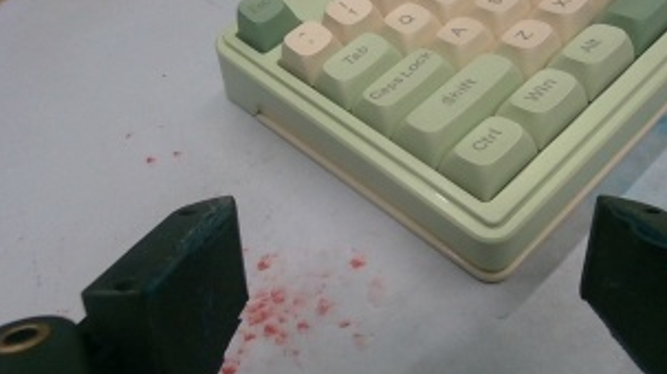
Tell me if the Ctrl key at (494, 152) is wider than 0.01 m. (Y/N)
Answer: Y
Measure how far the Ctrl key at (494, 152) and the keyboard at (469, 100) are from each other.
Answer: 0.021 m
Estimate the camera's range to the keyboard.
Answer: 0.137 m
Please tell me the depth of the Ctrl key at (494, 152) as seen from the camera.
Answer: 0.127 m
